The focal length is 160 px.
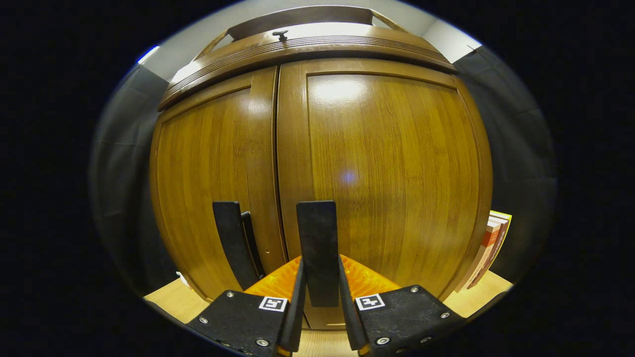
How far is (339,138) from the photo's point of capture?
0.16 meters

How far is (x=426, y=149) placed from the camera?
0.487ft

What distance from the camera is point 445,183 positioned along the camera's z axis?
0.15m

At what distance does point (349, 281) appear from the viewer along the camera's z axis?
0.09 metres

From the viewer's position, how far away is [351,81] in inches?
5.95

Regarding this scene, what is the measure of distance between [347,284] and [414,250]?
123 mm

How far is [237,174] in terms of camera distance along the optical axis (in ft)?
0.55

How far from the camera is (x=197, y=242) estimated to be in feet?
0.60

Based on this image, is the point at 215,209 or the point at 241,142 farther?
the point at 241,142

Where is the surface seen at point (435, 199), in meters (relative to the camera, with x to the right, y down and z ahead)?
(0.139, 0.023, 0.151)

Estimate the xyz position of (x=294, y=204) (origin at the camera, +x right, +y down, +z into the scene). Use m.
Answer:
(-0.026, 0.027, 0.166)

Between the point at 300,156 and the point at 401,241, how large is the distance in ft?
0.53

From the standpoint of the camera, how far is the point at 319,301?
122mm

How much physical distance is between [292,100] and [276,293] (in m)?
0.21

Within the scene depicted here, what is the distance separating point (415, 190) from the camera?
0.503ft

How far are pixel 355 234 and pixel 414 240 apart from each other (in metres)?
0.08

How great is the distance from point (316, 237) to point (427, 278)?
0.21 meters

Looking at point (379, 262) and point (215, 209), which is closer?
point (215, 209)

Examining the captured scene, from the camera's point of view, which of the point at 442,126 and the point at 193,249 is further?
the point at 193,249

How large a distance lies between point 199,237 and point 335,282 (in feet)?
0.69

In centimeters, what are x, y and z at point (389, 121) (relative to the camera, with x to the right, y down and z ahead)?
(7.8, -7.6, 15.1)
